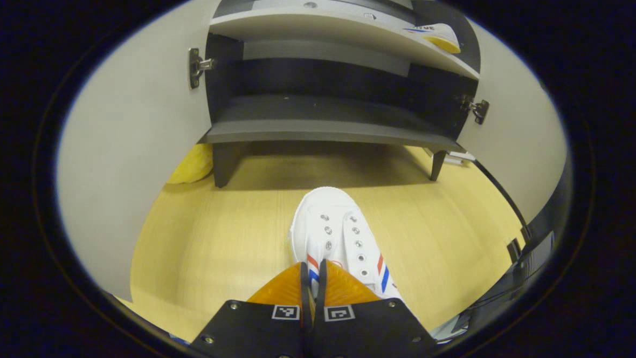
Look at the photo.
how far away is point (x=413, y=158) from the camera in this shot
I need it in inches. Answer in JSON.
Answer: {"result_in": 15.9}
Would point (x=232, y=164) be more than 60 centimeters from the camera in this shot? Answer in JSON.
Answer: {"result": false}
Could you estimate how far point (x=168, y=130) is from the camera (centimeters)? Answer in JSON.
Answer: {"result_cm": 9.7}
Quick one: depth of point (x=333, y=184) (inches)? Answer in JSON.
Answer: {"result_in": 11.5}
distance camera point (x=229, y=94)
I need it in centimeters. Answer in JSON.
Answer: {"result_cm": 28.0}
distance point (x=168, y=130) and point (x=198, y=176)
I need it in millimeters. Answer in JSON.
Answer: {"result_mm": 161}
